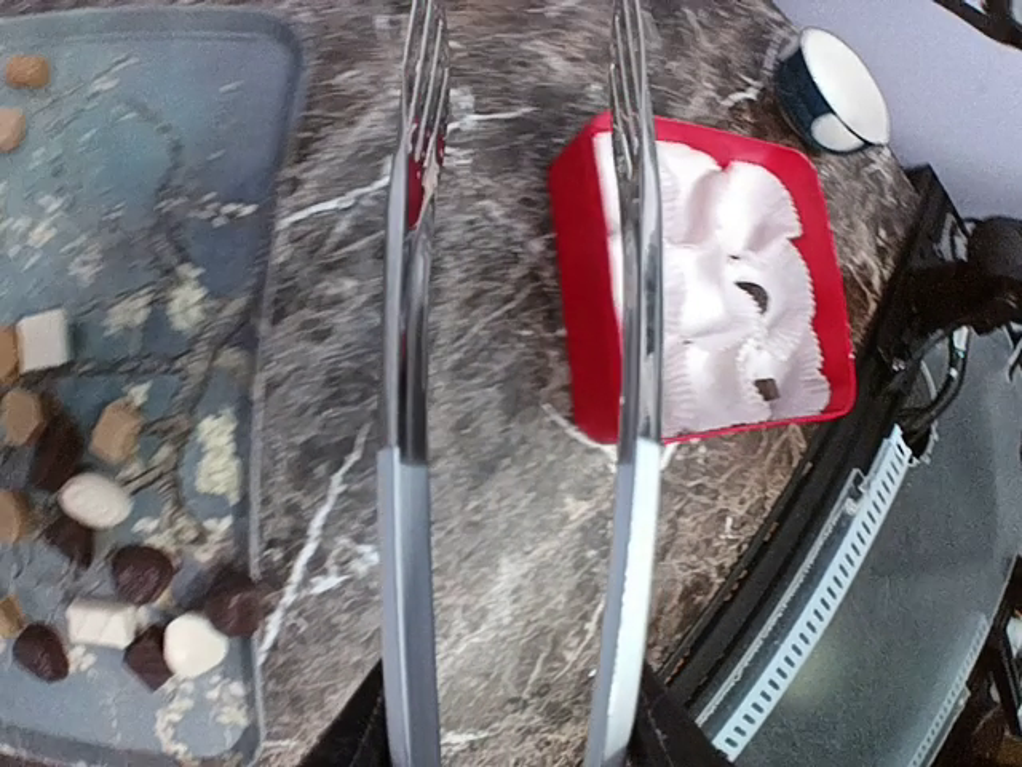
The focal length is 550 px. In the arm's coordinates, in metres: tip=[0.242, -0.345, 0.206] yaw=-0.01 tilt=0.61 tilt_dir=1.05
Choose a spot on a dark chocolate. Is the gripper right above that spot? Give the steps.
Dark chocolate: pixel (144, 571)
Spot straight below the gripper: (510, 676)
Gap right in the picture: about -0.125 m
Gap up in the picture: about -0.019 m, after correcting for the viewing angle (in raw pixels, the point is above the landing spot)
Picture right, in the arm's axes = (cos(yaw), sin(yaw)) = (cos(-0.01), sin(-0.01)) = (1.000, -0.010)
Picture up, in the arm's axes = (-sin(yaw), cos(yaw)) = (0.010, 1.000)
Move = gap right * picture right + gap up * picture up = -0.125 * (1.000, -0.010) + (-0.019) * (0.010, 1.000) = (-0.125, -0.018) m
Goal = tip + move = (0.242, -0.345) + (-0.125, -0.018) = (0.117, -0.363) m
Distance to move = sqrt((-0.125)^2 + (-0.018)^2) = 0.126 m
Lined up (within 0.02 m)? 0.126 >= 0.02, so no
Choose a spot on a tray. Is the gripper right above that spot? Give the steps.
Tray: pixel (136, 187)
Spot straight below the gripper: (510, 676)
Gap right in the picture: about -0.146 m
Gap up in the picture: about 0.179 m
Picture right, in the arm's axes = (cos(yaw), sin(yaw)) = (cos(-0.01), sin(-0.01)) = (1.000, -0.010)
Picture up, in the arm's axes = (-sin(yaw), cos(yaw)) = (0.010, 1.000)
Move = gap right * picture right + gap up * picture up = -0.146 * (1.000, -0.010) + 0.179 * (0.010, 1.000) = (-0.144, 0.180) m
Goal = tip + move = (0.242, -0.345) + (-0.144, 0.180) = (0.098, -0.165) m
Distance to move = sqrt((-0.144)^2 + 0.180^2) = 0.231 m
Lined up (within 0.02 m)? 0.231 >= 0.02, so no
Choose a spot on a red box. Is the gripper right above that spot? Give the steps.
Red box: pixel (580, 227)
Spot straight below the gripper: (510, 676)
Gap right in the picture: about 0.096 m
Gap up in the picture: about 0.157 m
Picture right, in the arm's axes = (cos(yaw), sin(yaw)) = (cos(-0.01), sin(-0.01)) = (1.000, -0.010)
Picture up, in the arm's axes = (-sin(yaw), cos(yaw)) = (0.010, 1.000)
Move = gap right * picture right + gap up * picture up = 0.096 * (1.000, -0.010) + 0.157 * (0.010, 1.000) = (0.098, 0.156) m
Goal = tip + move = (0.242, -0.345) + (0.098, 0.156) = (0.340, -0.189) m
Distance to move = sqrt(0.098^2 + 0.156^2) = 0.184 m
Lined up (within 0.02 m)? 0.184 >= 0.02, so no
